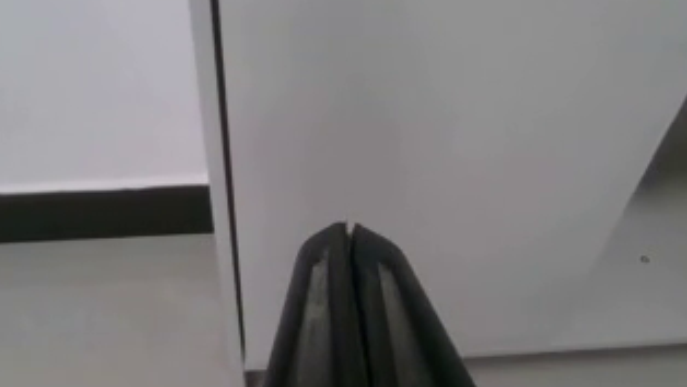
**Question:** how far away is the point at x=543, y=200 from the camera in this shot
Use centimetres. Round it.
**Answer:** ~39 centimetres

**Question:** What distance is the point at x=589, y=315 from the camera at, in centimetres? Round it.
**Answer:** ~52 centimetres

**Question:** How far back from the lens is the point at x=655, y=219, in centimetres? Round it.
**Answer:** ~58 centimetres

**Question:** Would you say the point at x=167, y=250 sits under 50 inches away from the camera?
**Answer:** Yes

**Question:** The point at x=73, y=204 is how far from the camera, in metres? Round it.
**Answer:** ~0.63 metres

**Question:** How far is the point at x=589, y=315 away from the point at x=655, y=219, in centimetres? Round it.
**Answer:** ~11 centimetres

